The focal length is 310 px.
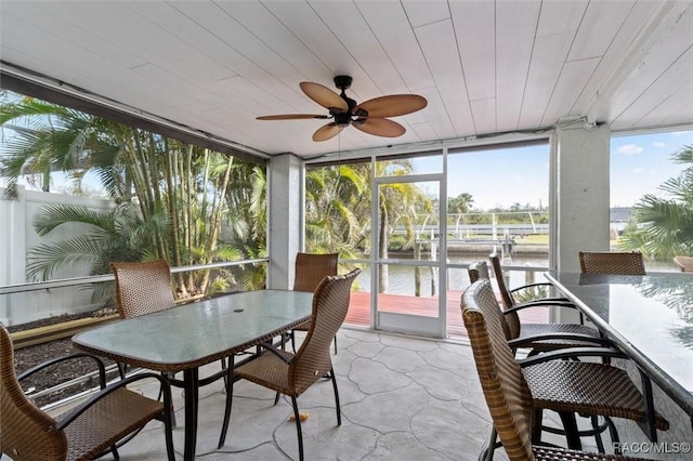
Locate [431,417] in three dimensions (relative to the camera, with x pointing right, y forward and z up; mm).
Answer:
(584, 2154, -1283)

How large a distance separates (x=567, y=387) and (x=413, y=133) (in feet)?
9.62

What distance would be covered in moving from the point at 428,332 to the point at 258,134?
309cm

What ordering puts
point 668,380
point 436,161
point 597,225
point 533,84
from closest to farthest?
point 668,380 < point 533,84 < point 597,225 < point 436,161

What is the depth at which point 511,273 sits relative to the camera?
3592 mm

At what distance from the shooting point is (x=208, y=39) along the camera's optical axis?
1.80 m

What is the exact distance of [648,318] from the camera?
1052 mm

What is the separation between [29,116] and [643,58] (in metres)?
4.13

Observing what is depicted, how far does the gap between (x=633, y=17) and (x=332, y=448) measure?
9.32ft

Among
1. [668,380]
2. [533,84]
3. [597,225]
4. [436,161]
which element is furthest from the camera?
[436,161]

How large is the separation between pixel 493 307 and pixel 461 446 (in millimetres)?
1348

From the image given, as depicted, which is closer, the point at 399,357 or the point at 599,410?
the point at 599,410

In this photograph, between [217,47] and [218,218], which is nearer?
[217,47]

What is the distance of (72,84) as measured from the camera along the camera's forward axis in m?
2.31

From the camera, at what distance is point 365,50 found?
74.4 inches

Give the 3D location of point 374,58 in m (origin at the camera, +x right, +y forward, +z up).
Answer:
(0.17, 1.98, 1.08)

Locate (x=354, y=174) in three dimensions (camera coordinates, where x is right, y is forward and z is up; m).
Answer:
(0.12, 4.44, 0.79)

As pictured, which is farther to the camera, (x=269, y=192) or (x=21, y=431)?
(x=269, y=192)

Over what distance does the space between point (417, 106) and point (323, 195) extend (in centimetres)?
284

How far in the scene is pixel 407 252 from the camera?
13.3ft

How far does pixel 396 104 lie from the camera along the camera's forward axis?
1.92 m

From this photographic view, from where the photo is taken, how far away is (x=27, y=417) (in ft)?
3.47

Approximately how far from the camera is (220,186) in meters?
4.07
